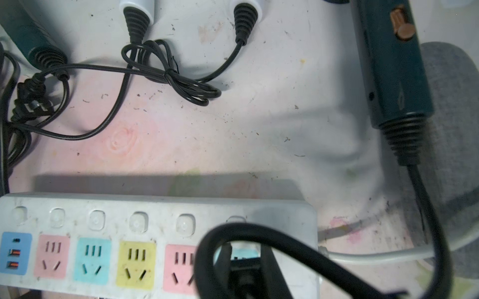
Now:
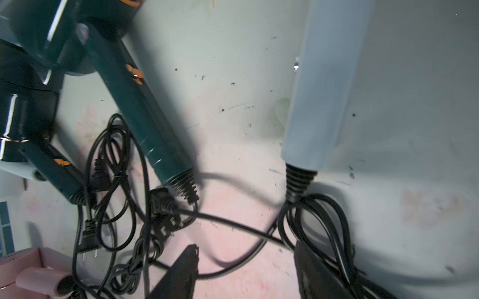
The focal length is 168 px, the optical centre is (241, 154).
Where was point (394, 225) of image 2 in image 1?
[197, 47]
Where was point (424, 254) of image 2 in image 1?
[213, 56]
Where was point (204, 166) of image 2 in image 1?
[77, 58]
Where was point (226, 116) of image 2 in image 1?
[95, 18]
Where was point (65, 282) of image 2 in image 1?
out of view
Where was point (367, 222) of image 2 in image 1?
[185, 51]
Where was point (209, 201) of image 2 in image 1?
[81, 84]
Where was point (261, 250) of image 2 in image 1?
[124, 103]
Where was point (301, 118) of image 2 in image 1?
out of view
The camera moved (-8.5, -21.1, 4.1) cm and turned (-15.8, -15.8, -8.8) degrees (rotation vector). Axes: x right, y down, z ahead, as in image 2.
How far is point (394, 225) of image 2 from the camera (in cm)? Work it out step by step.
In image 1: (197, 47)
Lens distortion: small, but non-square pixels can throw off triangulation
Estimated depth ≈ 11.6 cm
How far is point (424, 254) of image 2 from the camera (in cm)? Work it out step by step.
In image 1: (213, 56)
Lens distortion: small, but non-square pixels can throw off triangulation
Estimated depth ≈ 11.1 cm
